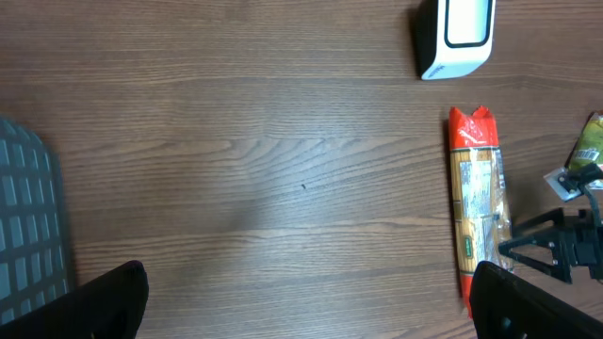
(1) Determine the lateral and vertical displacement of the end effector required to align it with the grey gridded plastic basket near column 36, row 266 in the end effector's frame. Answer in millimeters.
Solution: left: 249 millimeters; down: 133 millimeters
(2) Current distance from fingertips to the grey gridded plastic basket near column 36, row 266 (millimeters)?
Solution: 316 millimeters
